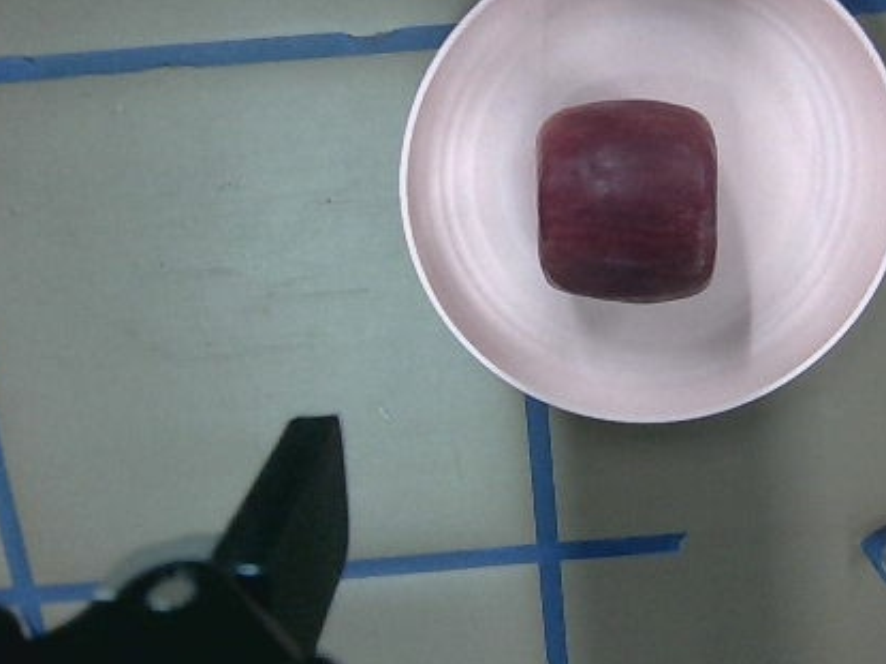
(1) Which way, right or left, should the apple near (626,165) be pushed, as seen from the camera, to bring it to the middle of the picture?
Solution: Left.
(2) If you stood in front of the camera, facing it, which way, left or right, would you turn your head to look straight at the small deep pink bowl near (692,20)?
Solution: Left.
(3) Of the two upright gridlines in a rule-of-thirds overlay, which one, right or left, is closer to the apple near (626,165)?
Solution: Right.
